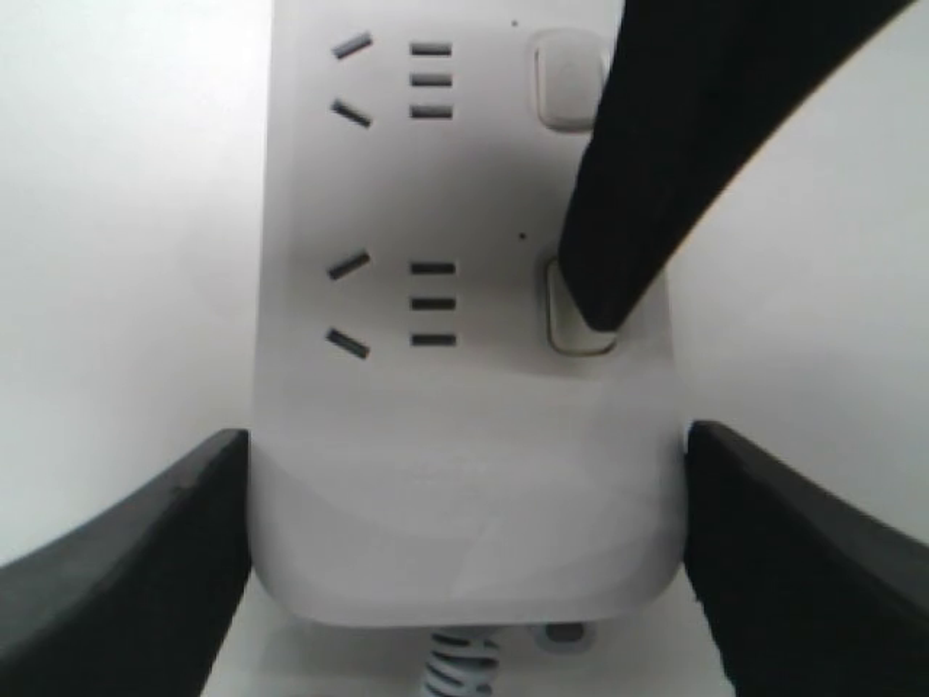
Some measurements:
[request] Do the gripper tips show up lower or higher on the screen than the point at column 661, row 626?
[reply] Higher.
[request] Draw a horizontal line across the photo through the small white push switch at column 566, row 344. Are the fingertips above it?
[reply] No.
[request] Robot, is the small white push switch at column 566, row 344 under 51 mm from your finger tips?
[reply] Yes.
